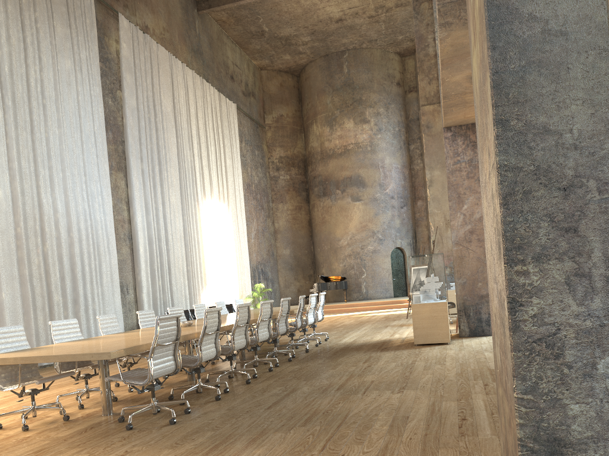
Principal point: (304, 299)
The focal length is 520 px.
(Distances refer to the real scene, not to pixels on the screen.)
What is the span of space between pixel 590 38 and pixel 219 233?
55.6 ft

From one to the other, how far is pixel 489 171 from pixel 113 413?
4.60 m

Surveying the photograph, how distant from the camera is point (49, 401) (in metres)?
6.60

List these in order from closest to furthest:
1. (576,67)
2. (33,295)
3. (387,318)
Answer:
(576,67) < (33,295) < (387,318)

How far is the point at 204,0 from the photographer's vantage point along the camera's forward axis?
18.4 metres

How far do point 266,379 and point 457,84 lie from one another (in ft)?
16.1

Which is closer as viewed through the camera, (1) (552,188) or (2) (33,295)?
(1) (552,188)

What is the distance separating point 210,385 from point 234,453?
2.32 metres

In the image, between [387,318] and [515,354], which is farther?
[387,318]

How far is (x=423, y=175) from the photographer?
2455 centimetres

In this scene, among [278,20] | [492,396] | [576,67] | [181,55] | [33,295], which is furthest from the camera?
[278,20]

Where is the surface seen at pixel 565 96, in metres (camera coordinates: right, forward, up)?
(1.03, 2.06, 0.80)

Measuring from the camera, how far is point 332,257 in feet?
79.5

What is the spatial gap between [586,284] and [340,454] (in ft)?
6.85

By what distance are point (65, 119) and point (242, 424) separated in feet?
31.4

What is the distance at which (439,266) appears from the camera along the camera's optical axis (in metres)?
52.2

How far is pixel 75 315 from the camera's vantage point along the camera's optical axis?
1118 centimetres

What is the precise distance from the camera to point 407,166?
24.3m

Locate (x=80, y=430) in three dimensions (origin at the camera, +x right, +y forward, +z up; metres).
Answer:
(-2.12, 4.94, -1.25)

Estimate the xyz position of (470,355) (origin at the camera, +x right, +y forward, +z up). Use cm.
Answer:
(236, 744, -81)

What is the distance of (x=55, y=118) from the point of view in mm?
11033

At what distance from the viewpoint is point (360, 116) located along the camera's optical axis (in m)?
23.3
